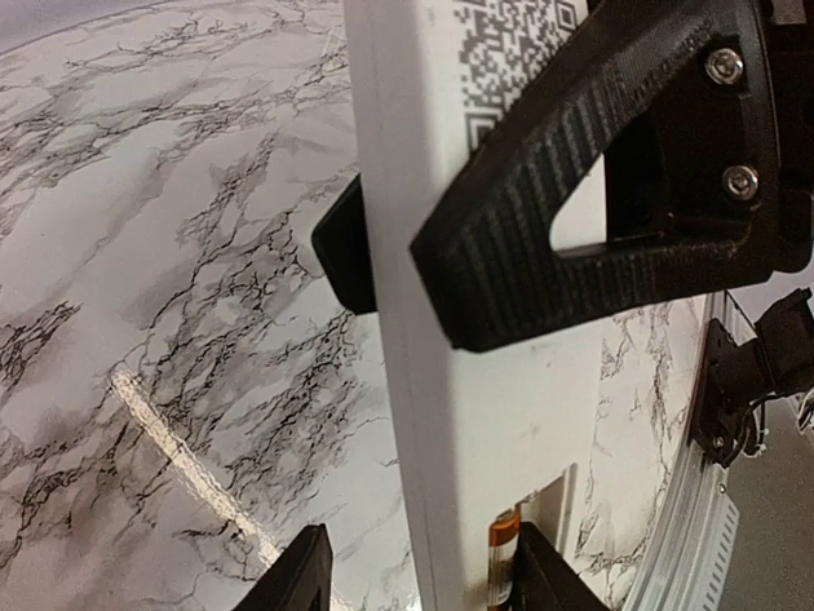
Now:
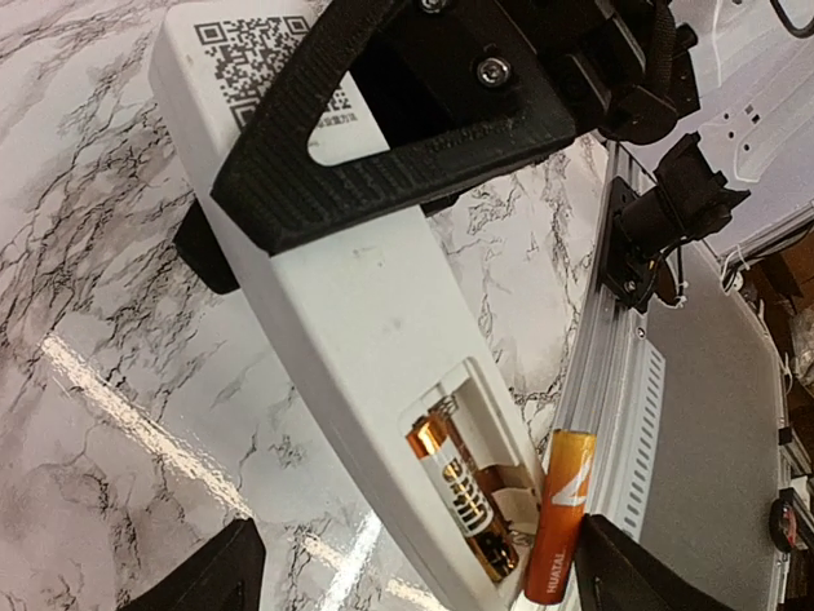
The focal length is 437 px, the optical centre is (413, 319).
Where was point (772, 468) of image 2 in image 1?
out of view
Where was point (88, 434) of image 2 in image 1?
[198, 577]
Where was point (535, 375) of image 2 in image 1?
[624, 538]
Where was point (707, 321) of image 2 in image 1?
[782, 466]
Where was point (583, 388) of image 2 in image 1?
[663, 548]
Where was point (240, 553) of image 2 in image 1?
on the gripper
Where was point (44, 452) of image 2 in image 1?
[149, 586]
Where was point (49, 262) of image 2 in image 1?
[164, 392]
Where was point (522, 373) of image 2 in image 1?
[613, 538]
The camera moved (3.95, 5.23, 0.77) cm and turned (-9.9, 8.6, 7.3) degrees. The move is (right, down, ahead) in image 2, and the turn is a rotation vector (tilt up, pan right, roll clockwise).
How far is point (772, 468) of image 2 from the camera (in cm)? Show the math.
In image 1: out of view, so can't triangulate
Depth: about 47.1 cm
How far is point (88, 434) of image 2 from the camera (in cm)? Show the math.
In image 1: (198, 577)
Lens distortion: too large to triangulate
Depth: about 15.8 cm
